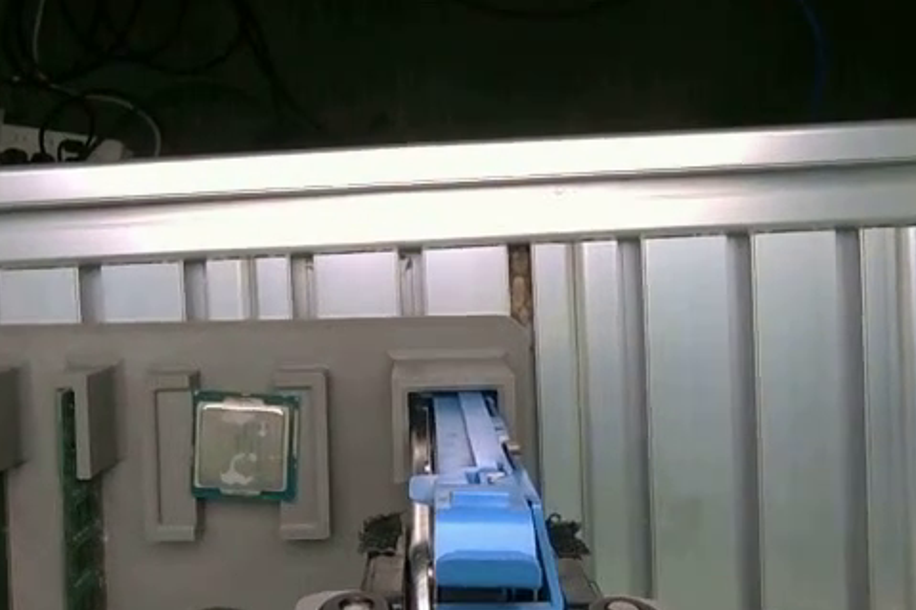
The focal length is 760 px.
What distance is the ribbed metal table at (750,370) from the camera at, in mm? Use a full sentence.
The ribbed metal table at (750,370) sits 275 millimetres from the camera.
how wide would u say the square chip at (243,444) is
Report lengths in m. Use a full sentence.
From the image, the width of the square chip at (243,444) is estimated at 0.037 metres.
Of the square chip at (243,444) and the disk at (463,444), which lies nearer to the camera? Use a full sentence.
Looking at the square chip at (243,444) and the disk at (463,444), what sits nearer the lens is the disk.
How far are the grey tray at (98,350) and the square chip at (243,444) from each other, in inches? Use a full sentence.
A string stretched from the grey tray at (98,350) to the square chip at (243,444) would measure 2.5 inches.
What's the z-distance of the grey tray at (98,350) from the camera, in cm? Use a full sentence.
From where the picture was taken, the grey tray at (98,350) is about 27.1 centimetres away.
